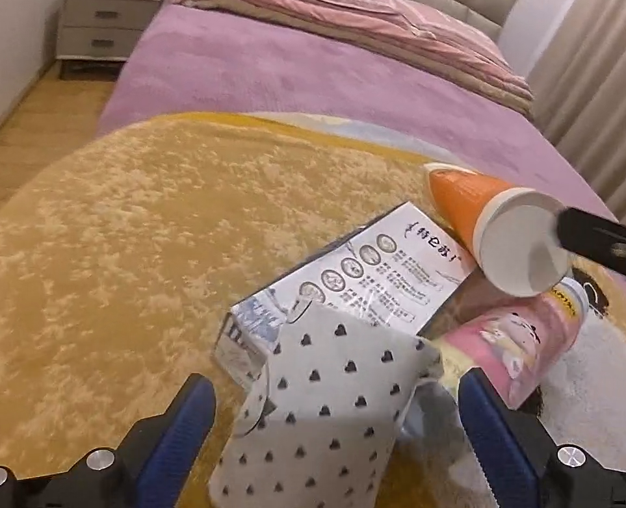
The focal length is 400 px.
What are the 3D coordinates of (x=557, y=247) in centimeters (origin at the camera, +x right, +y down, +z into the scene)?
(11.5, -0.4, 16.4)

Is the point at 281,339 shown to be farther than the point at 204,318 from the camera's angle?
No

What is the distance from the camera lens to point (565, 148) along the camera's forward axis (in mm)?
1998

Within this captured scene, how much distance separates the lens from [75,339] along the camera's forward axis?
0.139m

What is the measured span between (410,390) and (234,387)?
7.2 cm

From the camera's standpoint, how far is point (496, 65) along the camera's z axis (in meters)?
1.619

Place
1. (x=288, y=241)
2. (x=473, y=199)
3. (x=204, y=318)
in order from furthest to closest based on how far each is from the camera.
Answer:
(x=288, y=241), (x=473, y=199), (x=204, y=318)

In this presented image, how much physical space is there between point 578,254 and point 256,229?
0.160m

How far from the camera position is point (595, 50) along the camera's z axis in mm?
1744

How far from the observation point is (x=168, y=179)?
21.8 cm

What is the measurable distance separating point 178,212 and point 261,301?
0.301 feet

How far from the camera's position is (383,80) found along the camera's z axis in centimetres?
114.8

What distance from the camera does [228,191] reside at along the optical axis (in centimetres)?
22.6

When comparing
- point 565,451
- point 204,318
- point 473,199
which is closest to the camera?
point 565,451

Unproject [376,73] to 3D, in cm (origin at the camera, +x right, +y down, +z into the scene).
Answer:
(19.4, -58.2, 117.9)

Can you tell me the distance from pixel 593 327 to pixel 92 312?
34.9 cm

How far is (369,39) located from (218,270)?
1456 mm

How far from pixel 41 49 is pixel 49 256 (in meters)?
1.902

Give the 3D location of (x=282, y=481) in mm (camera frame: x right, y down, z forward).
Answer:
(-10, 68, 106)

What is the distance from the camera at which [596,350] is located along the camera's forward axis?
25.1 centimetres

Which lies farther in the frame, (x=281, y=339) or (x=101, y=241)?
(x=101, y=241)

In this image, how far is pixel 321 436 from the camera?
0.351 feet

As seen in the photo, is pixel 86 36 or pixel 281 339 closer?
pixel 281 339
